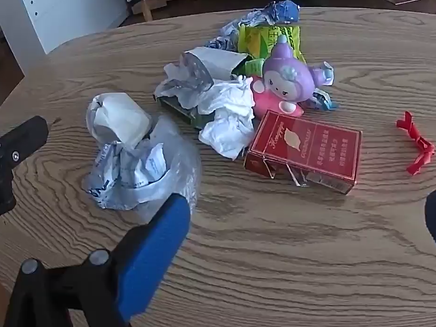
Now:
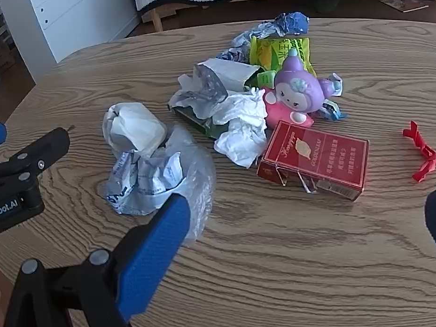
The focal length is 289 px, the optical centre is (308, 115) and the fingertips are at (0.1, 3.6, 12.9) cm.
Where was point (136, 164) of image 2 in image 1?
[119, 156]
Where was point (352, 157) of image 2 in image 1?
[343, 149]
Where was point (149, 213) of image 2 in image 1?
[133, 208]
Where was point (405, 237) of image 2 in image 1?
[401, 233]
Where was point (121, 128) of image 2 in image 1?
[105, 119]
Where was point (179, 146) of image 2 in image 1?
[164, 137]
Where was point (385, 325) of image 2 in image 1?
[381, 325]
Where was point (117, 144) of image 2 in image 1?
[101, 135]
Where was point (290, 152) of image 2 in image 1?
[278, 143]
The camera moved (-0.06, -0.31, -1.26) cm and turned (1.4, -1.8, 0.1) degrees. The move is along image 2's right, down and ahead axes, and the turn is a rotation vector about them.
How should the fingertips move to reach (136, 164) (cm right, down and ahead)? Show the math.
Match in image 1: (119, 156)
Lens distortion: too large to triangulate
Depth ≈ 22.3 cm
Right of the camera ≈ -15.4 cm
Down from the camera ≈ 4.4 cm
Offset = (right, down, depth) − fingertips = (-15.4, 4.4, 22.3) − (0.1, 3.6, 12.9) = (-15.5, 0.8, 9.4) cm
Is that point where the fingertips would close? no
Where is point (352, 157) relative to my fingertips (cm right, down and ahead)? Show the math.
Match in image 1: (343, 149)
Lens distortion: small
With the camera's turn undone = (343, 149) rotated by (-1.4, 1.8, -0.1) degrees = (352, 156)
Disparity in y = 156 − 157 = -1 px, too small to triangulate
Depth ≈ 24.8 cm
Right of the camera = (x − centre x) × depth / focal length = (352 − 308) × 24.8 / 289 = 3.8 cm
Down from the camera = (y − centre y) × depth / focal length = (157 − 115) × 24.8 / 289 = 3.6 cm
Offset = (right, down, depth) − fingertips = (3.8, 3.6, 24.8) − (0.1, 3.6, 12.9) = (3.7, 0.0, 11.9) cm
Is that point where the fingertips would close? no
